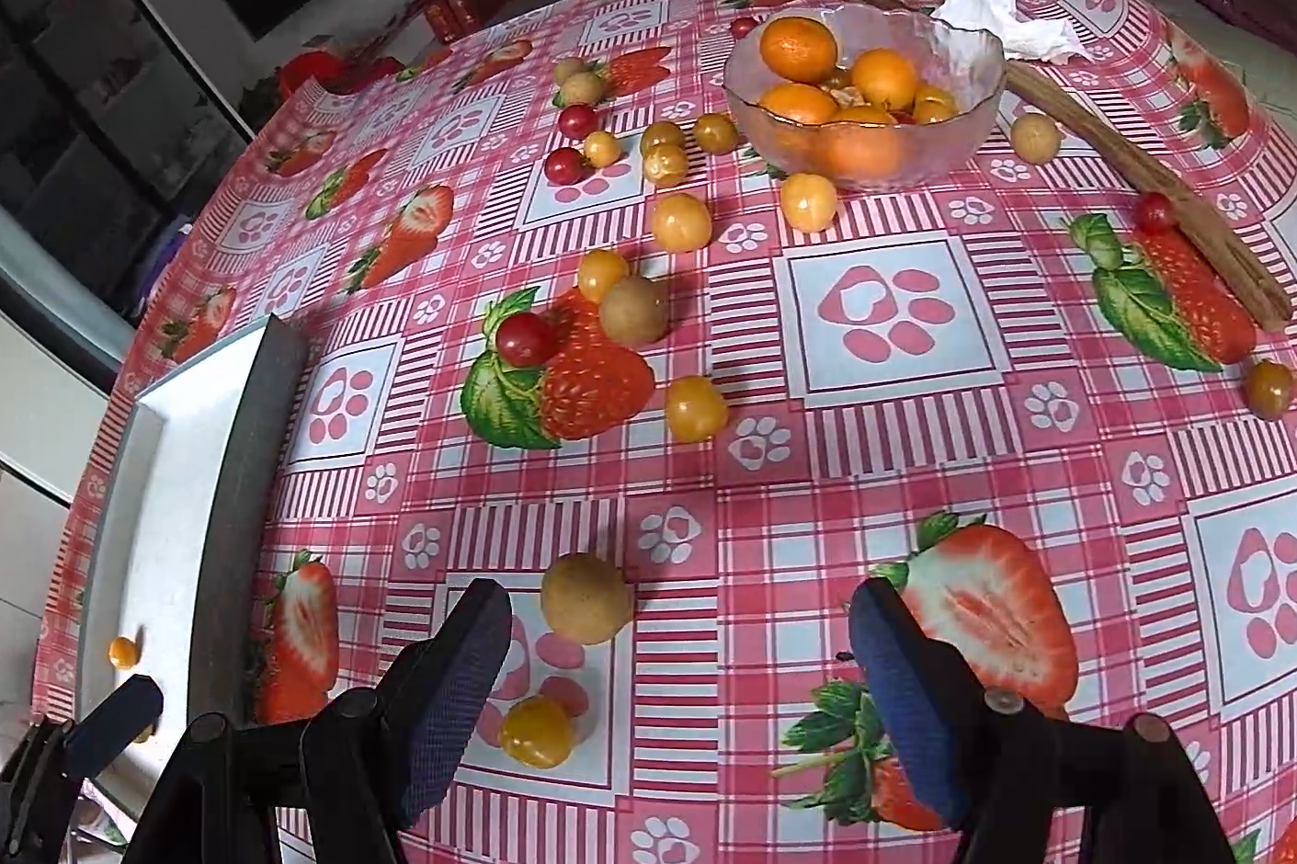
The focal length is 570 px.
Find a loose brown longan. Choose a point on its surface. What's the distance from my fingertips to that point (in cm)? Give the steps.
Where the fingertips would meet: pixel (682, 598), depth ≈ 12.9 cm
Loose brown longan: pixel (587, 598), depth ≈ 14.8 cm
Ahead = object depth - fingertip depth = 14.8 - 12.9 = 1.9 cm
Right of the fingertips ≈ -2.5 cm
Down from the fingertips ≈ 0.6 cm
Straight-line distance = √(ahead² + right² + down²) = √(1.9² + (-2.5)² + 0.6²) = 3.2 cm
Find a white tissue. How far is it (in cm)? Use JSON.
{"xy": [1006, 22], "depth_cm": 20.8}
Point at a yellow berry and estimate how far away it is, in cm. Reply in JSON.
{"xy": [537, 732], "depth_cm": 13.8}
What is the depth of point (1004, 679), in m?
0.12
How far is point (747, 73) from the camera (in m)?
0.22
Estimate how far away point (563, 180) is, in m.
0.27
